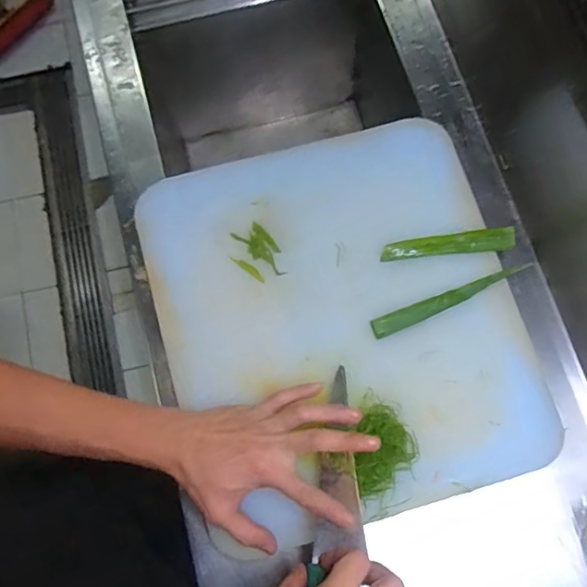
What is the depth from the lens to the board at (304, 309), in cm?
51.2
